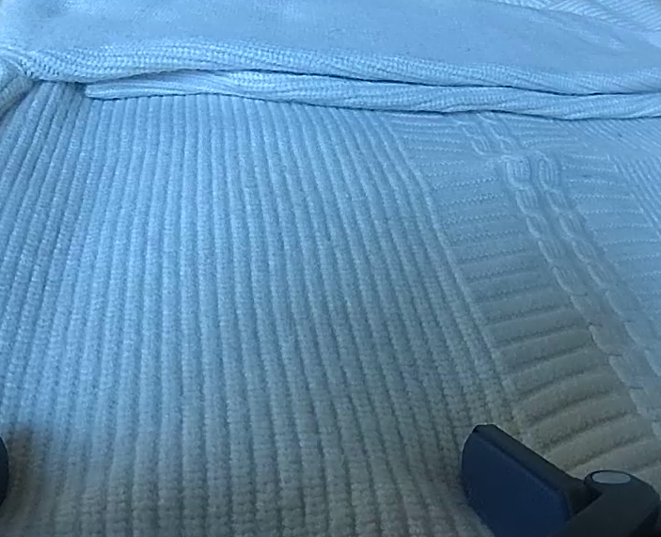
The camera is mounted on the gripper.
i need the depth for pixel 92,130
about 24.6 cm
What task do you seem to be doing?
I seem to be folding a piece of knitted clothing.
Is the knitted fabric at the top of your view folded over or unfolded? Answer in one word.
Folded
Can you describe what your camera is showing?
A pale knitted garment with ribbed and cable patterns fills the view, with parts of a dark gripper at the bottom edge.
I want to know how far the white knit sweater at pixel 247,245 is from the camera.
about 20.1 cm
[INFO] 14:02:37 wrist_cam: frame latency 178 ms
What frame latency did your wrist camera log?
The logged frame latency was 178 ms.
